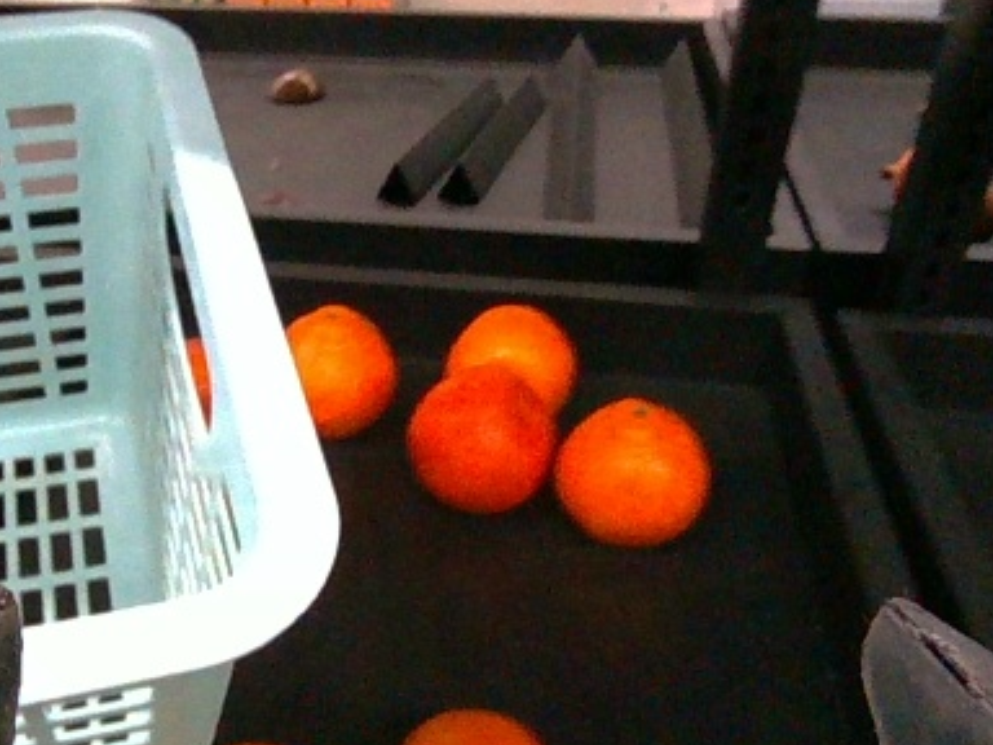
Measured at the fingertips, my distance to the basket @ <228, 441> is 6.3 inches.
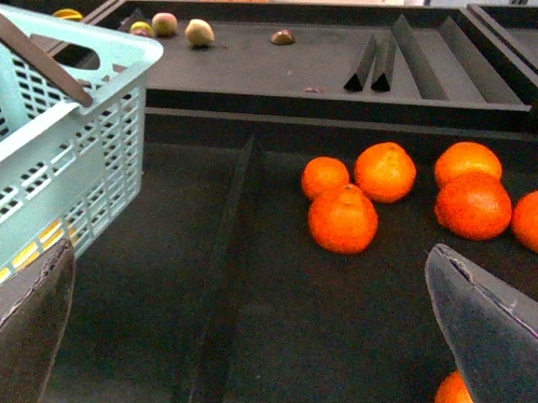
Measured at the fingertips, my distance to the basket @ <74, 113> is 10.1 inches.
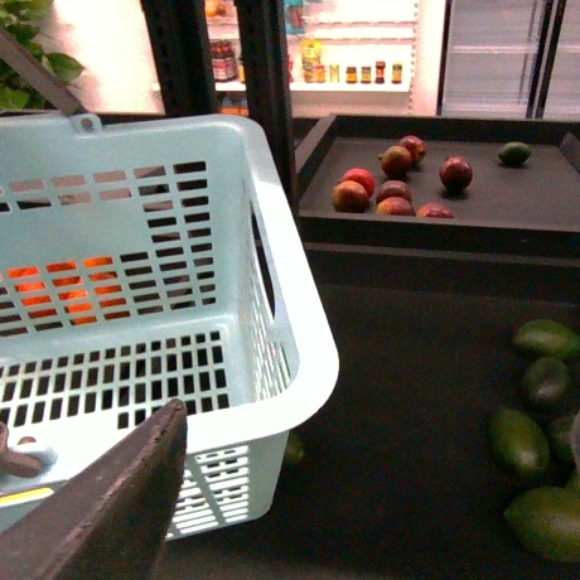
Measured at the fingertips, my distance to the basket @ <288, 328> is 5.8 inches.
